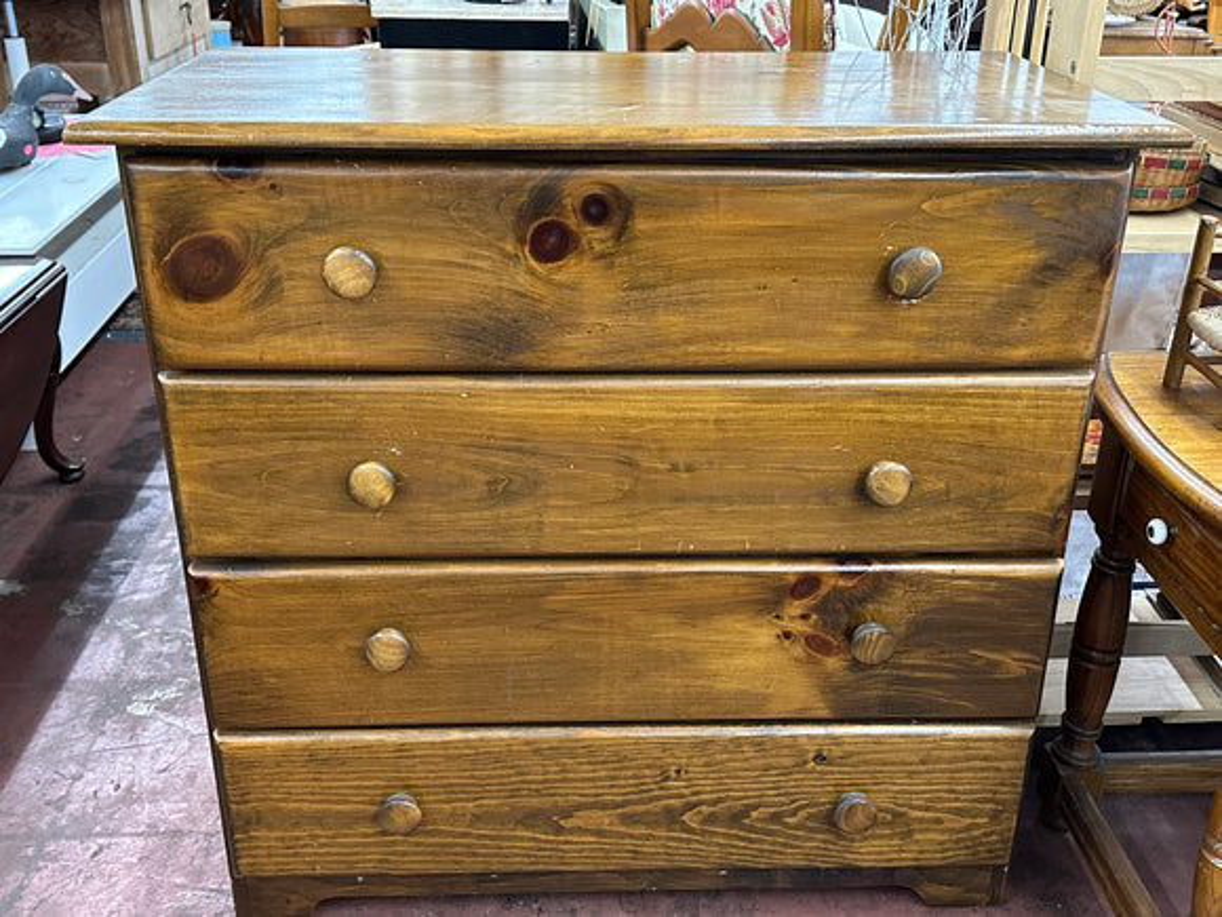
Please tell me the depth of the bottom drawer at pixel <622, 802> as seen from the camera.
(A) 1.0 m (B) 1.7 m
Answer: (B) 1.7 m
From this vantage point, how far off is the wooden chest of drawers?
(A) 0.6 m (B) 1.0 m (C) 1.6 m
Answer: (C) 1.6 m
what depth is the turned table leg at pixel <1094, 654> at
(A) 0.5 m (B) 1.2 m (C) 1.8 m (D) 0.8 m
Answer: (C) 1.8 m
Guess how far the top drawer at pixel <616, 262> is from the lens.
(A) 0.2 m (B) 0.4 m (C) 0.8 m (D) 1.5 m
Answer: (D) 1.5 m
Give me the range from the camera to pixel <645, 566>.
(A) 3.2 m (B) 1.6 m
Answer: (B) 1.6 m
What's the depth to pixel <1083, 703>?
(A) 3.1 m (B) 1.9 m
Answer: (B) 1.9 m
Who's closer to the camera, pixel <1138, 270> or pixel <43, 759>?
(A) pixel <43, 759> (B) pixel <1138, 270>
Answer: (A) pixel <43, 759>
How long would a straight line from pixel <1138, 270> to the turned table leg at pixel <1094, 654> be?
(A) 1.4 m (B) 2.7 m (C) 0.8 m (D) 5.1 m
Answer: (C) 0.8 m
